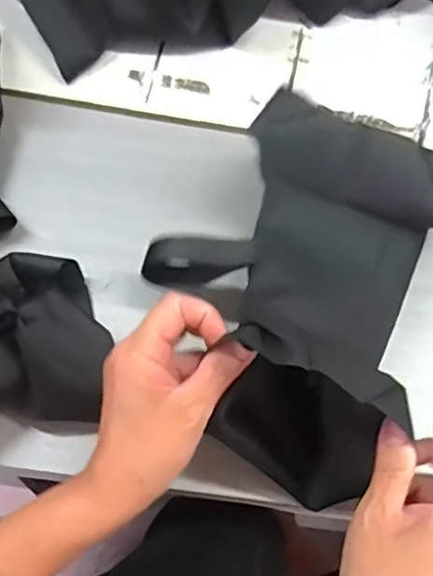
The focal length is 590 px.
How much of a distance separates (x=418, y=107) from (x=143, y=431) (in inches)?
14.62

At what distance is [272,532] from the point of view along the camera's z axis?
46.8cm

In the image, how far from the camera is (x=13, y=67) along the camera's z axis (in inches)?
20.24

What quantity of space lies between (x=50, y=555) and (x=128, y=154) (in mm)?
324

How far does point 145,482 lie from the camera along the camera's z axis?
0.32 meters

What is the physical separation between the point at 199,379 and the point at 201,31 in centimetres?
32.4

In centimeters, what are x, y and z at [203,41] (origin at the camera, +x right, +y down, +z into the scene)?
(-1.2, -19.9, 52.6)

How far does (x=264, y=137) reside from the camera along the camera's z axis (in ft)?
1.37

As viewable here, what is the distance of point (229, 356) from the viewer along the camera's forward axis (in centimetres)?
32.9

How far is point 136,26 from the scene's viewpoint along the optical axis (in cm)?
51.8

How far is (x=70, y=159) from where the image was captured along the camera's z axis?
0.50 metres

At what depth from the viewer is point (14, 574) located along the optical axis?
1.028 feet

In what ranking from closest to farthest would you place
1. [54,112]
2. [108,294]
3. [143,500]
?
[143,500], [108,294], [54,112]

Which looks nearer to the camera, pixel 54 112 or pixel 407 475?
pixel 407 475

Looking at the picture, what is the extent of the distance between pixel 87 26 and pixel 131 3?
4.0 centimetres

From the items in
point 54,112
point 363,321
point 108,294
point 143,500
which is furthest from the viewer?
point 54,112

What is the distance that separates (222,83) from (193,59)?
0.03 metres

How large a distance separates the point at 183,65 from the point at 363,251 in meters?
0.24

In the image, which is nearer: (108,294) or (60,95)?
(108,294)

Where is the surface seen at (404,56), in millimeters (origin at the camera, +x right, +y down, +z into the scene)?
(157, -190, 542)

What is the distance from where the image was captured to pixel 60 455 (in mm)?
411

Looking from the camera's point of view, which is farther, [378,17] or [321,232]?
[378,17]

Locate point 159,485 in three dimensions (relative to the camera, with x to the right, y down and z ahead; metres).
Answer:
(-0.032, 0.113, 0.321)
